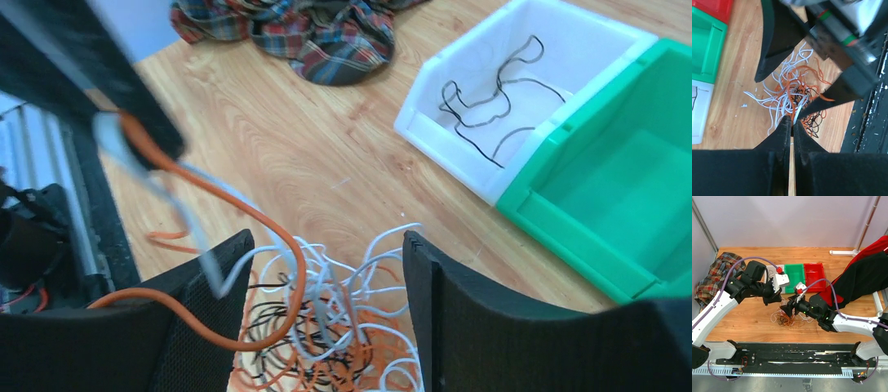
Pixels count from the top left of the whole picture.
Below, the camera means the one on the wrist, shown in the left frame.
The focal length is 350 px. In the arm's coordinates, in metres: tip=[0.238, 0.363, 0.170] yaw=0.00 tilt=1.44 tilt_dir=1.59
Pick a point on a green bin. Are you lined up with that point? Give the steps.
Green bin: at (570, 245)
Where the gripper would land if lowered vertically: (365, 322)
Offset right in the picture ≈ 0.152 m
Offset up in the picture ≈ 0.040 m
Picture right, in the arm's axes = (cos(yaw), sin(yaw)) = (cos(0.00), sin(0.00)) = (1.000, 0.000)
Picture up, in the arm's axes = (-sin(yaw), cos(yaw)) = (0.000, 1.000)
Move = offset right × picture right + offset up × picture up = 0.152 × (1.000, 0.000) + 0.040 × (0.000, 1.000) = (0.152, 0.040) m
Goal = tip + move = (0.238, 0.363) + (0.152, 0.040) = (0.390, 0.403) m
Length of the move = √(0.152² + 0.040²) = 0.157 m
Lined up (within 0.02 m)? 0.157 ≥ 0.02, so no
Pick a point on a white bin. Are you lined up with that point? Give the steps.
White bin: at (445, 158)
Where the gripper would land if lowered vertically: (365, 322)
Offset right in the picture ≈ 0.077 m
Offset up in the picture ≈ 0.128 m
Picture right, in the arm's axes = (cos(yaw), sin(yaw)) = (cos(0.00), sin(0.00)) = (1.000, 0.000)
Picture up, in the arm's axes = (-sin(yaw), cos(yaw)) = (0.000, 1.000)
Move = offset right × picture right + offset up × picture up = 0.077 × (1.000, 0.000) + 0.128 × (0.000, 1.000) = (0.077, 0.128) m
Goal = tip + move = (0.238, 0.363) + (0.077, 0.128) = (0.315, 0.491) m
Length of the move = √(0.077² + 0.128²) = 0.149 m
Lined up (within 0.02 m)? 0.149 ≥ 0.02, so no
